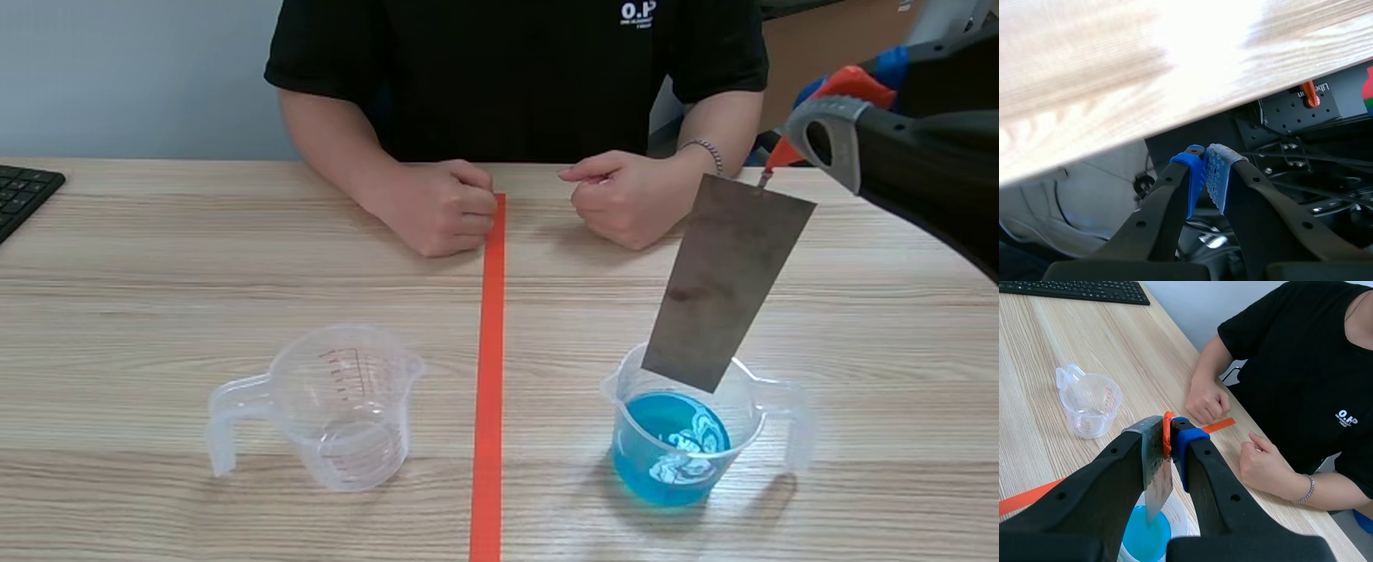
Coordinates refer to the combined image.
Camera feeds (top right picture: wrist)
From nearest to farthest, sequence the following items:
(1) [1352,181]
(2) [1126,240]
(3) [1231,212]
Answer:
(2) [1126,240]
(3) [1231,212]
(1) [1352,181]

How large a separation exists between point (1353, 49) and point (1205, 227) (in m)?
0.297

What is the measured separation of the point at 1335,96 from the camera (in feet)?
1.404

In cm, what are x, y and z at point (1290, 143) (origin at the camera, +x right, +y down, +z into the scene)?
(16.7, -0.3, 37.2)

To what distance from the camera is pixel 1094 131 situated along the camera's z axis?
156mm

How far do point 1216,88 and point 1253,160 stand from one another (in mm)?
250

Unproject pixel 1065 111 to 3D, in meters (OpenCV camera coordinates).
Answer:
(-0.083, -0.023, 0.155)

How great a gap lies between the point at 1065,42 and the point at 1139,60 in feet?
0.172

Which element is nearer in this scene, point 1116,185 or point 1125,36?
point 1125,36

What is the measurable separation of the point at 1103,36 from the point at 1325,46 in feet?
0.555

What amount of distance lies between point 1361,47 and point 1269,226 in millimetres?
188

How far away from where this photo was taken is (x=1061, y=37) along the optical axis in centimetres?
15.9

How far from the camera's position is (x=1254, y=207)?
0.083 metres

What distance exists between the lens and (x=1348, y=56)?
18.0cm

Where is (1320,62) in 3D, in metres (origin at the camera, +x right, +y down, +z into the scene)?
(0.104, -0.064, 0.177)

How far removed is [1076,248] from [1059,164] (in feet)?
2.780

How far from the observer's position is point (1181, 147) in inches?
15.37

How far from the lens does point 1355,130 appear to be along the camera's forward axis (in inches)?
9.54

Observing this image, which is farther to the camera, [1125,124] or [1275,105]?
[1275,105]

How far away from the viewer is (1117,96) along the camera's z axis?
0.524 feet

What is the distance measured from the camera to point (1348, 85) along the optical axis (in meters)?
0.433

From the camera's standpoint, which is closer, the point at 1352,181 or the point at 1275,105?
the point at 1352,181

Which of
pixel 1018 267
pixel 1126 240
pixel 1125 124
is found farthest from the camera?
pixel 1018 267
